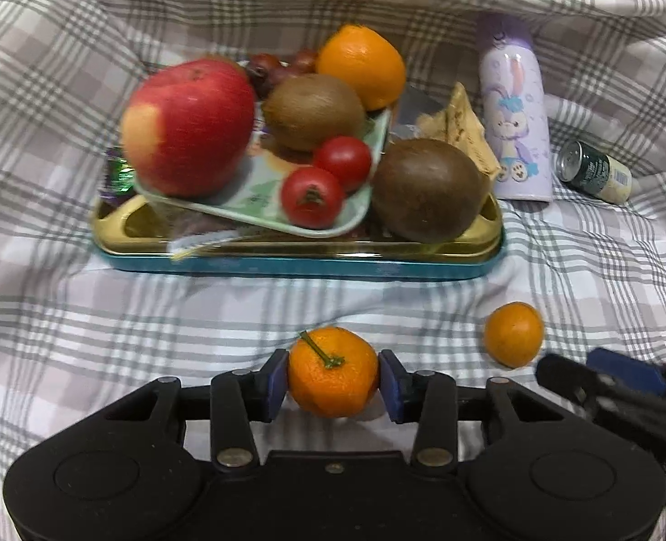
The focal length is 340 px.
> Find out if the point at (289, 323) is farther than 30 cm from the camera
No.
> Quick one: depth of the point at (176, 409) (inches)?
3.1 in.
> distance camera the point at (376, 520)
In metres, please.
0.044 m.
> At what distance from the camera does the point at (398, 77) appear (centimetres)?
22.9 cm.
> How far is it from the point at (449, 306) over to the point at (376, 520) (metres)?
0.178 m.
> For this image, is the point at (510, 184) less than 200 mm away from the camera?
No.
